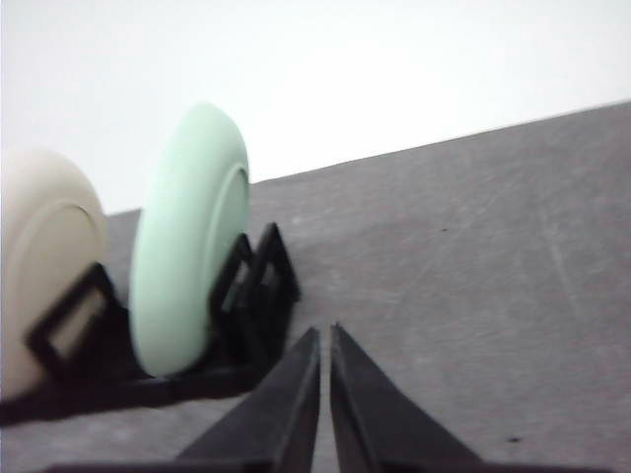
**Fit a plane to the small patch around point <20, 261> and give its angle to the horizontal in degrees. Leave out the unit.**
69

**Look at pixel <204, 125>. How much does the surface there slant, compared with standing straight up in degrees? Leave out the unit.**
26

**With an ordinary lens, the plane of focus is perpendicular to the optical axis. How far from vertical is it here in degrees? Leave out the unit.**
27

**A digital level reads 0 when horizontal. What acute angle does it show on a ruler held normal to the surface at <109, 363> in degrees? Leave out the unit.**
89

